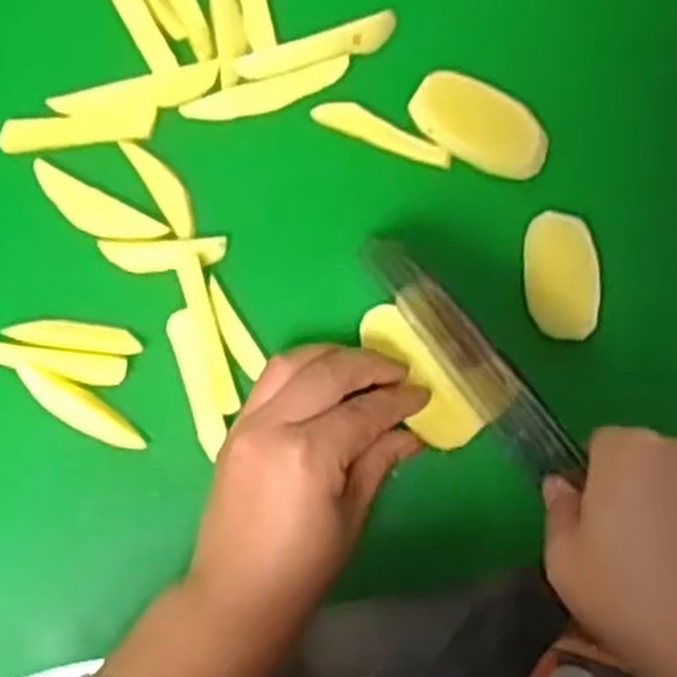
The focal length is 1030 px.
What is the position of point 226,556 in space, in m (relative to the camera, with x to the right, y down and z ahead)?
(-0.044, 0.085, 0.402)

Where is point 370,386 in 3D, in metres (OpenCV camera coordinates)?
(0.014, 0.021, 0.441)

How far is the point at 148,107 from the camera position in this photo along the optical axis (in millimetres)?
475

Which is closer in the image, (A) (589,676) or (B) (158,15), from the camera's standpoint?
(A) (589,676)

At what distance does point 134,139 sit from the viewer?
0.48 metres

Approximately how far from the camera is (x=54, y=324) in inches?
18.38

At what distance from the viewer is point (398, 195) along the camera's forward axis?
48.4 centimetres

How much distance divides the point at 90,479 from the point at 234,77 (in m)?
0.20

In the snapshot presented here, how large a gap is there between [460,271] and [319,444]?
122 millimetres

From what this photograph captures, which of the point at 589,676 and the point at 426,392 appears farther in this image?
the point at 426,392

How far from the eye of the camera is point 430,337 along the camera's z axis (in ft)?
1.52

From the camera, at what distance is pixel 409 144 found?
18.65 inches

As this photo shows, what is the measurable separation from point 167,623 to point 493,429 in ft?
0.56

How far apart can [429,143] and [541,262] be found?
7.5 centimetres

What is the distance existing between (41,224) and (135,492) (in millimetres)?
131

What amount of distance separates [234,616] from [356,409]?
97 mm

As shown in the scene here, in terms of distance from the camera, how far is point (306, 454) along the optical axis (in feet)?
1.32

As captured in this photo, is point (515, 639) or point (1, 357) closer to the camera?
point (515, 639)

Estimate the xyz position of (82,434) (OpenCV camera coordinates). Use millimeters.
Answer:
(-116, 43, 464)

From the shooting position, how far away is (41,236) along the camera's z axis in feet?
1.55

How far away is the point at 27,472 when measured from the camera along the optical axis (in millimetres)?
473
